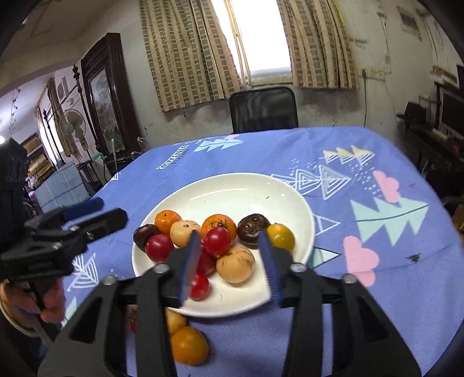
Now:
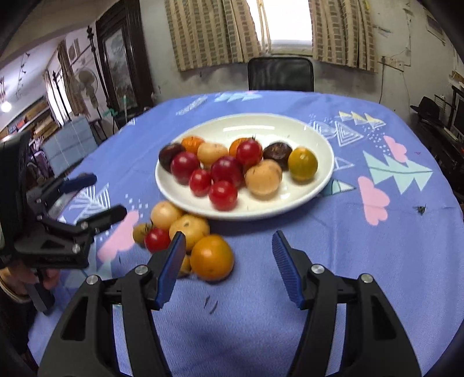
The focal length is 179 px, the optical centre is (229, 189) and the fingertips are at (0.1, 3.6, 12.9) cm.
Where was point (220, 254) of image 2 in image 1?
[195, 347]
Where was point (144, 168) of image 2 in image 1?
[126, 239]
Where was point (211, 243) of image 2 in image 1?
[187, 337]
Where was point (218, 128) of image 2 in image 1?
[196, 193]
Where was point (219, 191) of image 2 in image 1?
[191, 283]
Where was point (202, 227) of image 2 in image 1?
[178, 320]
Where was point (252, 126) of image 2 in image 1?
[231, 189]
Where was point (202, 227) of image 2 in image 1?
[178, 319]
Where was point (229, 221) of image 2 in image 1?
[202, 317]
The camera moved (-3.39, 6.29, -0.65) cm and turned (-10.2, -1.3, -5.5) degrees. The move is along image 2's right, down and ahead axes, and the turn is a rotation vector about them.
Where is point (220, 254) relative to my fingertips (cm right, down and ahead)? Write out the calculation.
Same point in image 1: (195, 347)
Lens distortion: too large to triangulate
Depth ≈ 13.8 cm
Right of the camera ≈ -0.8 cm
Down from the camera ≈ 5.3 cm
From the fingertips = (right, down, depth) − fingertips = (-0.8, 5.3, 13.8) − (0.1, 3.6, 12.9) = (-0.9, 1.7, 0.9) cm
Between the fingers? maybe
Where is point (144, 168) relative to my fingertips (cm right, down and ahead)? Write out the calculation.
Same point in image 1: (126, 239)
Lens distortion: too large to triangulate
Depth ≈ 31.1 cm
Right of the camera ≈ -16.1 cm
Down from the camera ≈ -4.1 cm
From the fingertips = (right, down, depth) − fingertips = (-16.1, -4.1, 31.1) − (0.1, 3.6, 12.9) = (-16.2, -7.7, 18.2) cm
Between the fingers? no
